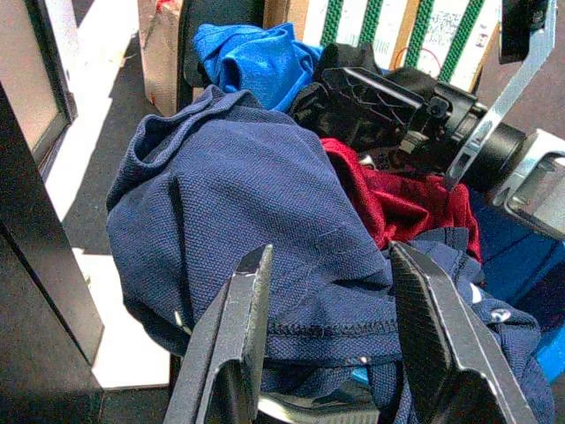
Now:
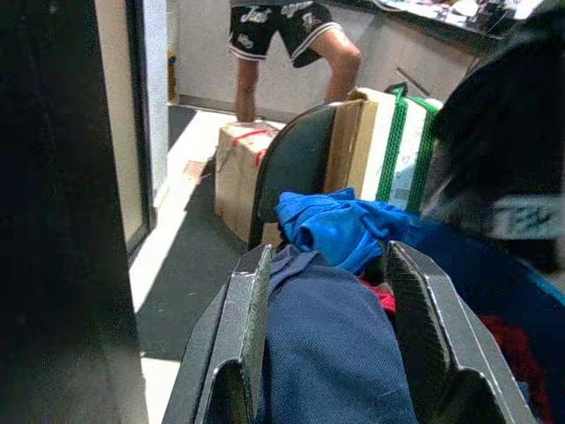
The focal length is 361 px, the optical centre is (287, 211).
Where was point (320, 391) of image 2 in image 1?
[246, 236]
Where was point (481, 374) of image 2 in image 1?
on the gripper
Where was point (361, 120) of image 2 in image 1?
out of view
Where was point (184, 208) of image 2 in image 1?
[109, 95]
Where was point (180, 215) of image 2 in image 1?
[105, 103]
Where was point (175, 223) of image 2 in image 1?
[100, 113]
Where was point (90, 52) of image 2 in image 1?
out of view
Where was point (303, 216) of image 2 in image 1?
[226, 48]
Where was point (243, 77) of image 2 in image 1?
out of view
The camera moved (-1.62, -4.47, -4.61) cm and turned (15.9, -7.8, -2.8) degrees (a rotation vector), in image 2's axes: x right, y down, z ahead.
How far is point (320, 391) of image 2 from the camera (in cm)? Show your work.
Same point in image 1: (246, 236)
Lens distortion: small
With the camera's turn undone = (246, 236) rotated by (-15.9, 7.8, 2.8) degrees = (291, 340)
Shift in y = 340 - 391 = -51 px
Pixels from centre = 340 - 211 = 129 px
Depth = (focal length * move down - pixels from centre * move ahead) / shift = (361 * (-4.47) - 129 * (-4.61)) / (-51) = (-1613.67 - (-594.69)) / (-51) = -1018.98 / (-51) = 20.0 cm
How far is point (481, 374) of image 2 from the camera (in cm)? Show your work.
Same point in image 1: it moves with the camera, so can't triangulate
Depth by eye: about 6.3 cm
